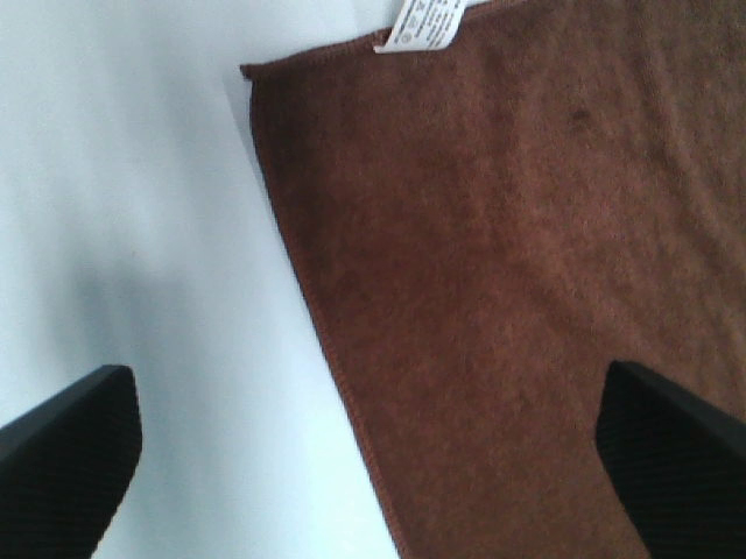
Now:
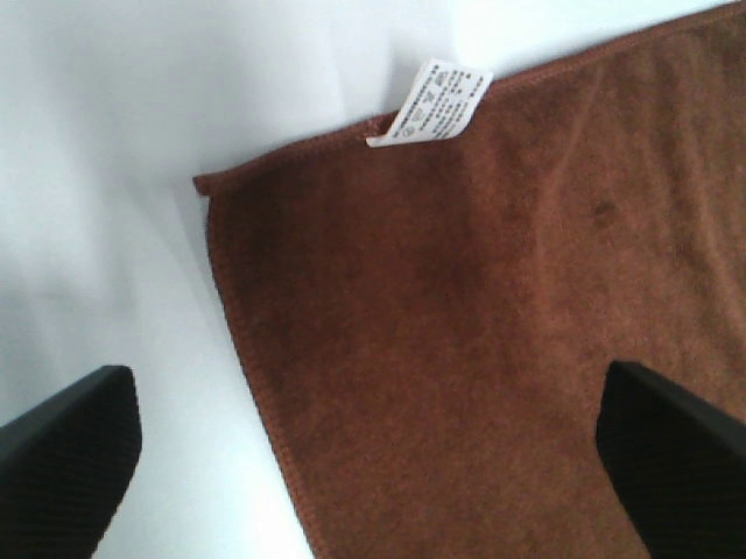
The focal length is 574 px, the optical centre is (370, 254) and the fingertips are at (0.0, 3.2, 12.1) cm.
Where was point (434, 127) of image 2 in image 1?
[427, 35]
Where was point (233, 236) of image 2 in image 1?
[271, 120]
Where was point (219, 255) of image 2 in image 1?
[260, 134]
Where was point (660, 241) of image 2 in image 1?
[635, 146]
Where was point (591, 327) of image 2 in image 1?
[573, 218]
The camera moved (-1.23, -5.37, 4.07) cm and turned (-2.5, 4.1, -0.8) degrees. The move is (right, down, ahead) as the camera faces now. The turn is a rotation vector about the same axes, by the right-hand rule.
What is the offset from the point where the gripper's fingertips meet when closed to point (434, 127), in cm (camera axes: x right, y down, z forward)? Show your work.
Same point in image 1: (427, 35)
Lens distortion: small
With the camera's turn undone = (427, 35) rotated by (2.5, -4.1, 0.8) degrees = (390, 7)
Shift in y = 7 − 127 = -120 px
Pixels from centre = 7 − 254 = -247 px
Depth = (focal length × move down − pixels from centre × move ahead) ÷ shift = (574 × (-5.37) − (-247) × 4.07) ÷ (-120) = (-3082.38 − (-1005.29)) ÷ (-120) = -2077.09 ÷ (-120) = 17.3 cm
Right of the camera = (x − centre x) × depth ÷ focal length = (434 − 370) × 17.3 ÷ 574 = 1.9 cm
Down from the camera = (y − centre y) × depth ÷ focal length = (127 − 254) × 17.3 ÷ 574 = -3.8 cm
From the fingertips = (right, down, depth) − fingertips = (1.9, -3.8, 17.3) − (0.0, 3.2, 12.1) = (1.9, -7.0, 5.2) cm
Between the fingers? no
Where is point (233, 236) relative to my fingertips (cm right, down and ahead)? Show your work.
Same point in image 1: (271, 120)
Lens distortion: small
With the camera's turn undone = (271, 120) rotated by (2.5, -4.1, 0.8) degrees = (229, 89)
Shift in y = 89 − 236 = -147 px
Pixels from centre = 89 − 254 = -165 px
Depth = (focal length × move down − pixels from centre × move ahead) ÷ shift = (574 × (-5.37) − (-165) × 4.07) ÷ (-147) = (-3082.38 − (-671.55)) ÷ (-147) = -2410.83 ÷ (-147) = 16.4 cm
Right of the camera = (x − centre x) × depth ÷ focal length = (233 − 370) × 16.4 ÷ 574 = -3.9 cm
Down from the camera = (y − centre y) × depth ÷ focal length = (236 − 254) × 16.4 ÷ 574 = -0.5 cm
From the fingertips = (right, down, depth) − fingertips = (-3.9, -0.5, 16.4) − (0.0, 3.2, 12.1) = (-3.9, -3.7, 4.3) cm
Between the fingers? no
